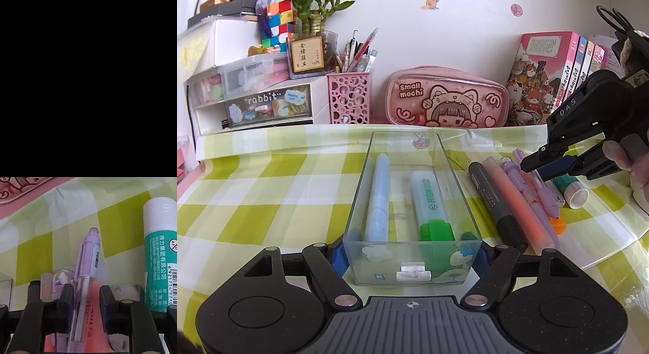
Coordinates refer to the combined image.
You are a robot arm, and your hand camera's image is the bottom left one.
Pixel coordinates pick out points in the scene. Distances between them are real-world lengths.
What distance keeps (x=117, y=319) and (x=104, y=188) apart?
15.8cm

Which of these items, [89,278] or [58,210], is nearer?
[89,278]

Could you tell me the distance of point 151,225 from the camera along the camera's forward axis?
15.8cm

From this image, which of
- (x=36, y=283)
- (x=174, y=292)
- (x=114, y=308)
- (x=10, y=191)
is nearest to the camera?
(x=114, y=308)

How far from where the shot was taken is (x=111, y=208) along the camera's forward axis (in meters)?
0.219

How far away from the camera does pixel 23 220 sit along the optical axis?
0.264 metres

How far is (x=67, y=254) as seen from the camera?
22.5 centimetres

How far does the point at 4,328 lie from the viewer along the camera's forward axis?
82 mm

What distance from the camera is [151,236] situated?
0.510 ft

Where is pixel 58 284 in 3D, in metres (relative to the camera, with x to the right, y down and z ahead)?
(-0.023, 0.014, 0.167)

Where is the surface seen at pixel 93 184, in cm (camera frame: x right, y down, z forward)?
(0.6, -8.2, 21.8)

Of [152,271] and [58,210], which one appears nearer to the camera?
[152,271]

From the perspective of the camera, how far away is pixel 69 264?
219 millimetres

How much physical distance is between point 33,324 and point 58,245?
16.5 centimetres

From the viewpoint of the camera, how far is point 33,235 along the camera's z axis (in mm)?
260

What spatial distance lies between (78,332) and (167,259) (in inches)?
2.93

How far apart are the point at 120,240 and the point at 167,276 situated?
7.1 cm
